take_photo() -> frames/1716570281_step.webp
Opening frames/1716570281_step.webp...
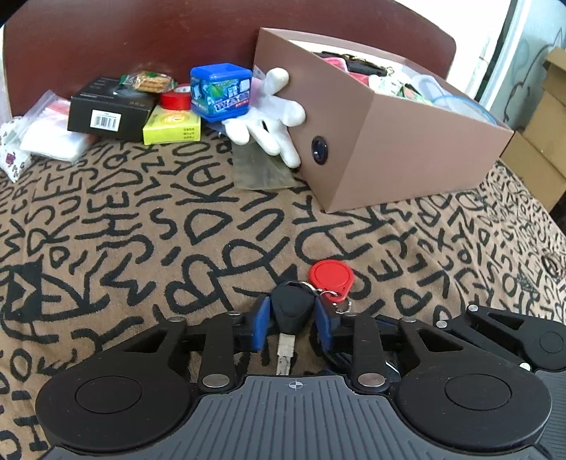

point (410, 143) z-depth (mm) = 197
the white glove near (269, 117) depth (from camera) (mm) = 262
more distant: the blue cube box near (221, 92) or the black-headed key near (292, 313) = blue cube box
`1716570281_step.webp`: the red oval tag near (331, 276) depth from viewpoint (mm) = 177
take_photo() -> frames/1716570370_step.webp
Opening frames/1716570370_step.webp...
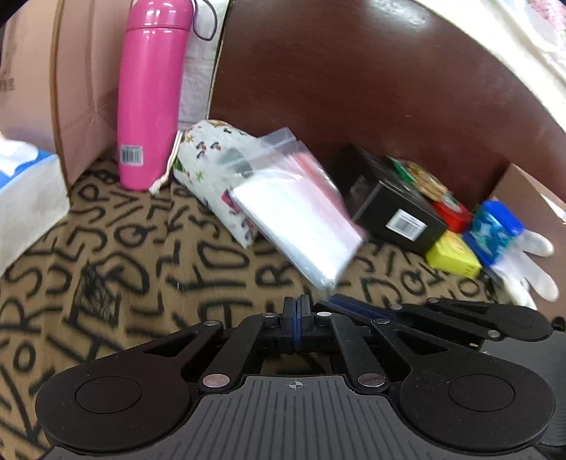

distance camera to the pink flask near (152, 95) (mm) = 180
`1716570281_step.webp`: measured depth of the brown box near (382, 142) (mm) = 183
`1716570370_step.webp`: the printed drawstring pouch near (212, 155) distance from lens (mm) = 208
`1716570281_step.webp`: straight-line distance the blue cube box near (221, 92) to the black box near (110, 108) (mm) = 126
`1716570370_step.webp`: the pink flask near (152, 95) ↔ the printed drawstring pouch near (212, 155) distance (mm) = 81
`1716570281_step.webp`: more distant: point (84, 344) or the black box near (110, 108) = black box near (110, 108)
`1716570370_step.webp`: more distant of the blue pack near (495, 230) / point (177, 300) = blue pack near (495, 230)
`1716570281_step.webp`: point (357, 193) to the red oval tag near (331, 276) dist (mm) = 89
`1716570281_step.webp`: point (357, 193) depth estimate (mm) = 227
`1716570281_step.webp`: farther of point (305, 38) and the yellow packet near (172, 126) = point (305, 38)
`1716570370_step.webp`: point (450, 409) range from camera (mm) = 43
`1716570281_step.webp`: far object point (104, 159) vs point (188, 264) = point (104, 159)
